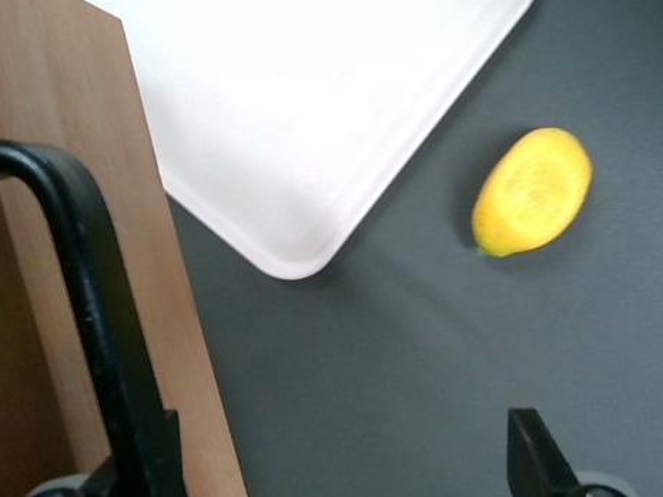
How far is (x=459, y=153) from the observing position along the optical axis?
1.146 feet

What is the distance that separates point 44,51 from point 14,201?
6.1cm

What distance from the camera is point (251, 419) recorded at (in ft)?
1.328

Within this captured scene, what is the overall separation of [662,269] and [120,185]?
12.52 inches

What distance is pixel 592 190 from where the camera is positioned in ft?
1.102

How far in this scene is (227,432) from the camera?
215 millimetres

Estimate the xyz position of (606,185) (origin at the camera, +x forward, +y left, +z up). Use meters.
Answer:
(0.334, -0.175, 0.040)

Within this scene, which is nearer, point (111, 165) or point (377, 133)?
point (111, 165)

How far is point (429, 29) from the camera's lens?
0.341 meters

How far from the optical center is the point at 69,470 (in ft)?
0.469

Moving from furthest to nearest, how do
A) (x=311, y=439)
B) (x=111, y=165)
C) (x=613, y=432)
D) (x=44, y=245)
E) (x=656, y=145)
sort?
(x=311, y=439)
(x=613, y=432)
(x=656, y=145)
(x=111, y=165)
(x=44, y=245)

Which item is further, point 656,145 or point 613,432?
point 613,432

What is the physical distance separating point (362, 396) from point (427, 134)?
0.606 feet

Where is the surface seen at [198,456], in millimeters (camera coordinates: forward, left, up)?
(193, 45, -71)

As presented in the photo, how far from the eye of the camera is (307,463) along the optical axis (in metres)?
0.401

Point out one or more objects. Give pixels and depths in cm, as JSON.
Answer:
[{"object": "black bar handle", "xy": [90, 315], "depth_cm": 11.1}, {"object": "lemon", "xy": [533, 188], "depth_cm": 30.5}]

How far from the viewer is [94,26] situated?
0.708 ft

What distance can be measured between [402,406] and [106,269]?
0.986 feet
